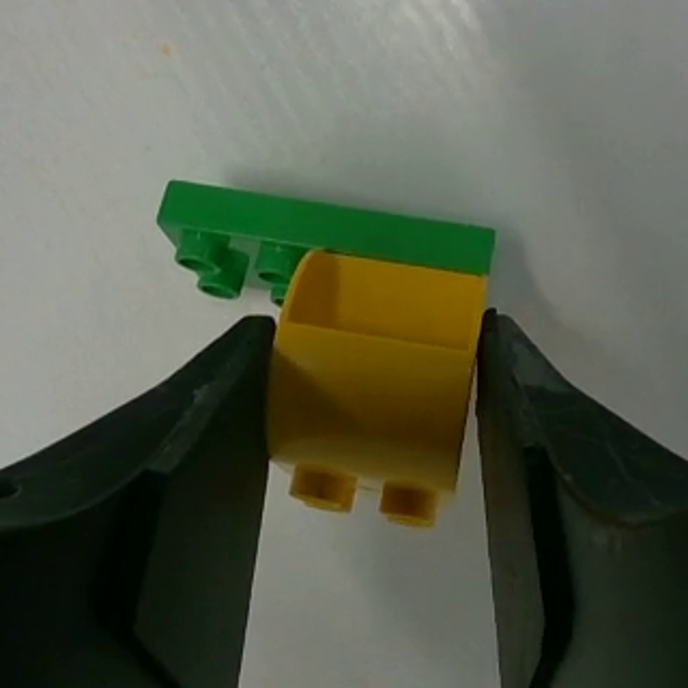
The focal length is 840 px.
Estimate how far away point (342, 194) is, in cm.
18.3
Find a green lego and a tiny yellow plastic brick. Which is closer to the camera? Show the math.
Green lego: pixel (235, 237), depth ≈ 15.7 cm
Tiny yellow plastic brick: pixel (373, 360), depth ≈ 13.0 cm
Compare the depths: 13.0 < 15.7
Closer to the camera: tiny yellow plastic brick
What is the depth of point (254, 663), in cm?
21.8
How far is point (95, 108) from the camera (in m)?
0.186
